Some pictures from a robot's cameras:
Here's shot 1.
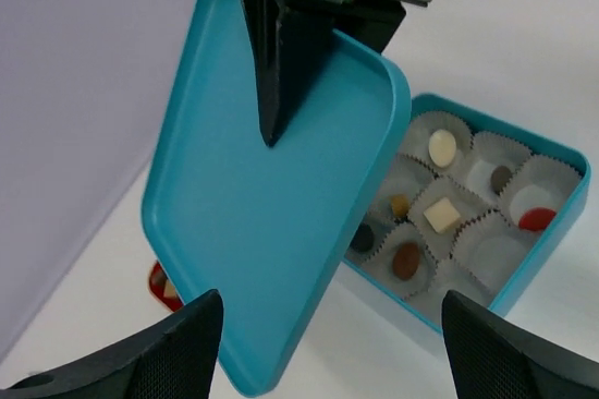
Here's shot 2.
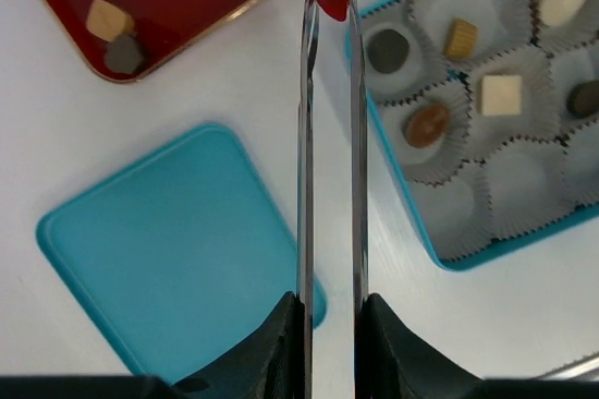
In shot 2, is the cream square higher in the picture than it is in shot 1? Yes
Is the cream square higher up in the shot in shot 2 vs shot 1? Yes
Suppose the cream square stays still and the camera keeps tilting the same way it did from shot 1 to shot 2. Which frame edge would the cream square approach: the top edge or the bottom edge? The top edge
